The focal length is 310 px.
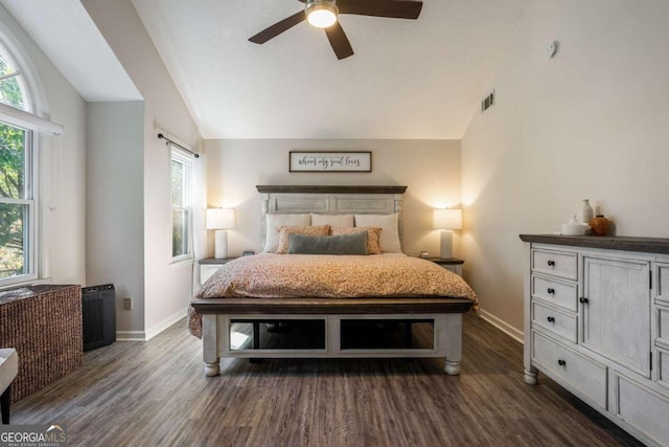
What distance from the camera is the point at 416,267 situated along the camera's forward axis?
238cm

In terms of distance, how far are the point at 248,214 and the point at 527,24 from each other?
3.75 metres

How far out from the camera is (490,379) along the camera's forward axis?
2.18m

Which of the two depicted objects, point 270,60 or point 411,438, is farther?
point 270,60

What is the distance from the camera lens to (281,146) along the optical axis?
4316 mm

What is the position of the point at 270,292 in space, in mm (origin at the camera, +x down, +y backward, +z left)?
(510, -2256, 475)

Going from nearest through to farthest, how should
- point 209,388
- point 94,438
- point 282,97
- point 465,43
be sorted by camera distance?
point 94,438
point 209,388
point 465,43
point 282,97

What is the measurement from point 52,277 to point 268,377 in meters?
2.06

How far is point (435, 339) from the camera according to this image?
226 cm

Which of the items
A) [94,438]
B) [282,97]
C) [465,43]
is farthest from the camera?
[282,97]

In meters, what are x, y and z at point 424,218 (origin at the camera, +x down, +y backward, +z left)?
(-0.07, -4.31, -1.28)

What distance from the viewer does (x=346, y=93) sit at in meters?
3.69

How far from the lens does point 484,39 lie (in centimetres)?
305

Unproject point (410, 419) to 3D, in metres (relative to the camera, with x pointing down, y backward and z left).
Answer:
(1.11, -1.74, -0.43)

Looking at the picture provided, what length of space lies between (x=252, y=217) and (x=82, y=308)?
2158mm

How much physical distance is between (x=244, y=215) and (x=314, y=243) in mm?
1599

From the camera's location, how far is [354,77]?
348 cm

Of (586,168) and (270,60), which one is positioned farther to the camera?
(270,60)

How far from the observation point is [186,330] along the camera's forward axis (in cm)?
322

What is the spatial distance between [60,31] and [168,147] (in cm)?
123

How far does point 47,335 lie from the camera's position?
6.89ft

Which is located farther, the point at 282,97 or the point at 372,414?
the point at 282,97

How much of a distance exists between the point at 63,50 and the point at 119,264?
6.04 ft
